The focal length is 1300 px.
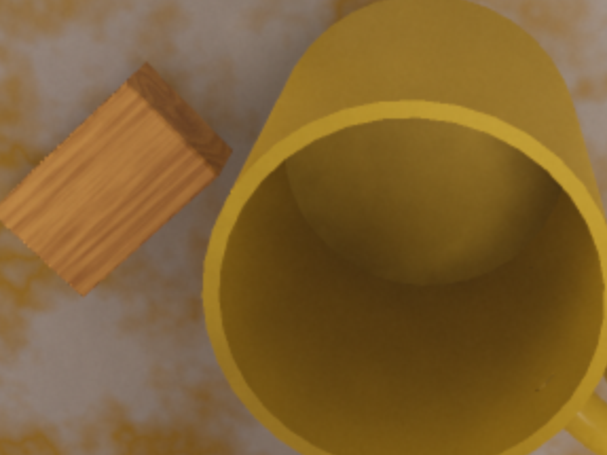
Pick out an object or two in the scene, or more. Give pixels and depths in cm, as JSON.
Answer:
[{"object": "mug", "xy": [426, 259], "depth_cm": 33.1}, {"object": "block", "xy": [115, 180], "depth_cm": 31.5}]

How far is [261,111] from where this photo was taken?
0.33 m

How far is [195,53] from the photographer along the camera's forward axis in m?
0.32

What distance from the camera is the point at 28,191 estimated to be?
31.8cm

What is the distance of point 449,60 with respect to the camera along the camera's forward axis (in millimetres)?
251
